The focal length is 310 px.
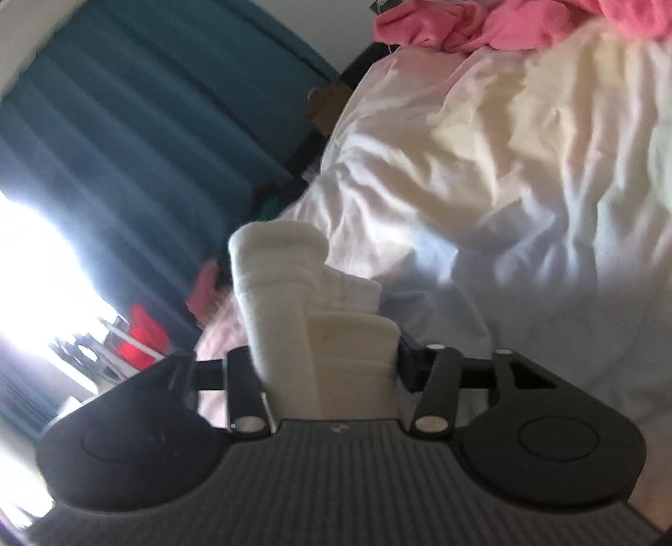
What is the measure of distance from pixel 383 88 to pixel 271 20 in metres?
1.631

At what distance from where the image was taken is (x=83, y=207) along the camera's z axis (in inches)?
47.86

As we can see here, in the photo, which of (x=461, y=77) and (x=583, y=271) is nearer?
(x=583, y=271)

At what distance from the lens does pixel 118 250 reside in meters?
1.332

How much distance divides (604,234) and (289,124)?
177.7cm

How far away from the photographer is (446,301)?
8.78 inches

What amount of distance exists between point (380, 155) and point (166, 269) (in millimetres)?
1431

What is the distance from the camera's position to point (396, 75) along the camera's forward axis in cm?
49.9

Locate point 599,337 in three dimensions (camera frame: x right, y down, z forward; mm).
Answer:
(141, 41, 125)

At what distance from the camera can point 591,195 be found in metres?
0.168

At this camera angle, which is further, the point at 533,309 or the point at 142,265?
the point at 142,265

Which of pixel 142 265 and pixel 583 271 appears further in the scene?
pixel 142 265

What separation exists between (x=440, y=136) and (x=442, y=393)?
0.378m

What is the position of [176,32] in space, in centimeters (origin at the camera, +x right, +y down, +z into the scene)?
(-100.0, -138.8, 127.8)

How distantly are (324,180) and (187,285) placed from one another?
1.281 metres

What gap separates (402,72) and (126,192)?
1504mm

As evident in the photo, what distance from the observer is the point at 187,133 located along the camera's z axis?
143.4 centimetres

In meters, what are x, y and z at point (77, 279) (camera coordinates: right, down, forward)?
(-1.433, 0.089, 1.231)

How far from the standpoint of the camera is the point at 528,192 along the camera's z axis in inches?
8.74

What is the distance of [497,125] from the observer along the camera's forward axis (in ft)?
0.946

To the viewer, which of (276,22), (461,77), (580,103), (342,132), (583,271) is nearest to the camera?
(583,271)

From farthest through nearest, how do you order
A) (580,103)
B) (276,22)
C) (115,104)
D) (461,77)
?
1. (276,22)
2. (115,104)
3. (461,77)
4. (580,103)

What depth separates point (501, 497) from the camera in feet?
0.115
